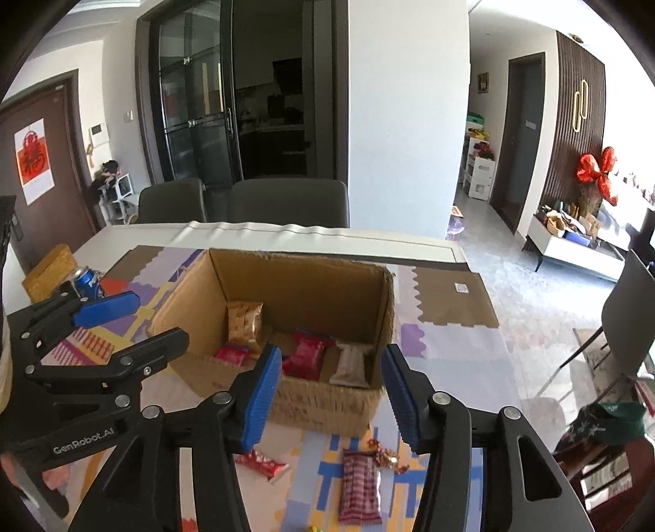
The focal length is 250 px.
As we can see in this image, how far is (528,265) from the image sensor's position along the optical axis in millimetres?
1740

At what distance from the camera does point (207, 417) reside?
63mm

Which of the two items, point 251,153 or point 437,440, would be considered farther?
point 251,153

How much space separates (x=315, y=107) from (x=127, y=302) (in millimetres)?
1521

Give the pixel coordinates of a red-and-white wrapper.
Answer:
[264,463]

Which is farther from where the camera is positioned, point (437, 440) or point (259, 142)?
point (259, 142)

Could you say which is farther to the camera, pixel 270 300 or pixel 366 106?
pixel 366 106

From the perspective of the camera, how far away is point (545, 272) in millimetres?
1666

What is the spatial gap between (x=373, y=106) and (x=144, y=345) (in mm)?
1296

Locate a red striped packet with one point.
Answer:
(360, 487)

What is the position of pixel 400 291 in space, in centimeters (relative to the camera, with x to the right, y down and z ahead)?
(12.8, 1.8, 45.8)

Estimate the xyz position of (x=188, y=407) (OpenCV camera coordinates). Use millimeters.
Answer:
(-197, 173, 278)

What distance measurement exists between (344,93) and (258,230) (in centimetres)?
88.4

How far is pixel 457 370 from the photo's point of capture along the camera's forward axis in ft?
1.053

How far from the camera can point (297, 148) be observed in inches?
116.52

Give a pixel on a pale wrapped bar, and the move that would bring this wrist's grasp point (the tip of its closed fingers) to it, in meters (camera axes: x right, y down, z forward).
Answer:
(350,364), offset (0.023, 0.066, 0.172)

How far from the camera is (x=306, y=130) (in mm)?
1380

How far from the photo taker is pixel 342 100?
100.4 centimetres

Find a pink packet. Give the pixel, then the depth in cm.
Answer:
[231, 354], 31.8 cm

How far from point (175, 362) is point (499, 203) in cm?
364.0

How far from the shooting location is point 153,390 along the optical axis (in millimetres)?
288
